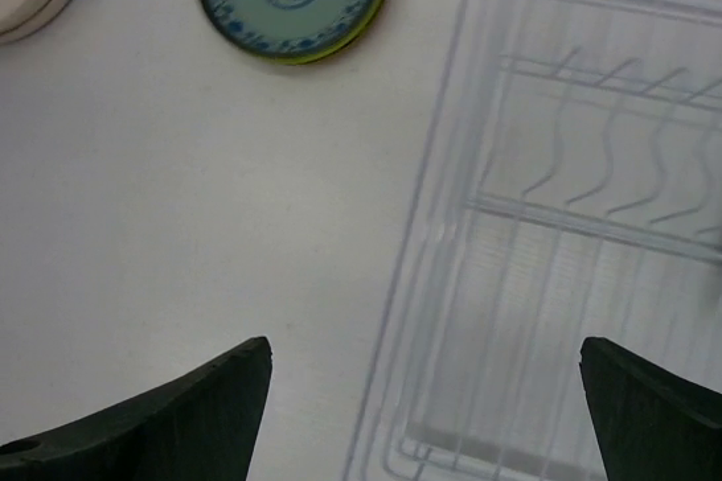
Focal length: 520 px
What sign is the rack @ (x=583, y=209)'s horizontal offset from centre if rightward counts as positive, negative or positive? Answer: positive
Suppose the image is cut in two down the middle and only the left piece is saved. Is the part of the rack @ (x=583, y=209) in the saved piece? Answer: no
